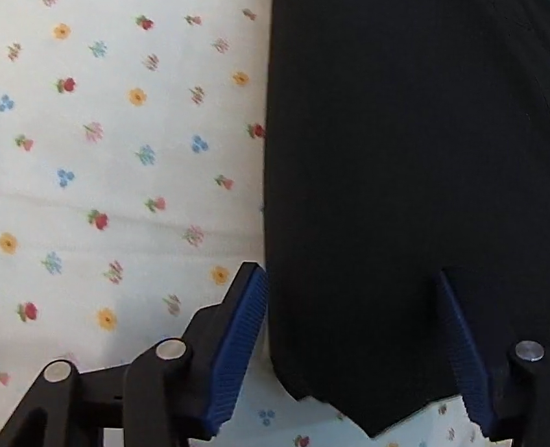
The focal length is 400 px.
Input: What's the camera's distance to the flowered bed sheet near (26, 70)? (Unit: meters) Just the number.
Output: 0.125
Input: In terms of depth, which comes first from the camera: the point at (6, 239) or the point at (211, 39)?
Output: point at (6, 239)
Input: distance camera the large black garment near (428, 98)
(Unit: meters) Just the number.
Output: 0.152
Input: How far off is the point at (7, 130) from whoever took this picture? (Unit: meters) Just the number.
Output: 0.121
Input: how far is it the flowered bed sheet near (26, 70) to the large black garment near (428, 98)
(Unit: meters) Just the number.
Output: 0.164
